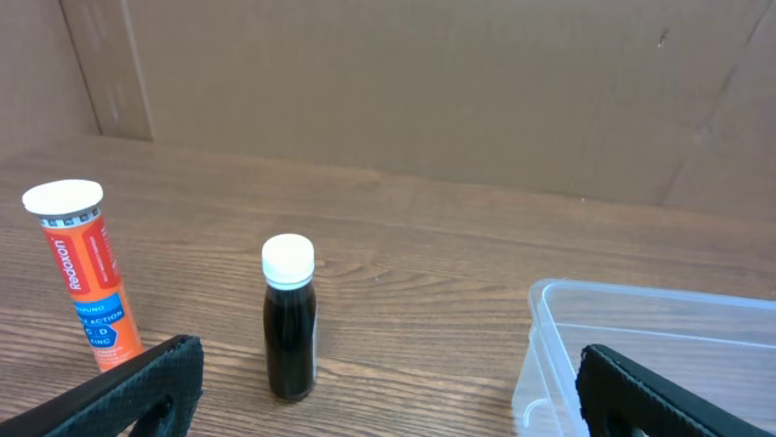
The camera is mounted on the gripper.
- Pulling the container near (699, 335) to centre it in the picture: is the leading edge its right or left side?
= left
- Which way should the container near (699, 335) slide to reach the farther side edge of the photo, right or left?
= left
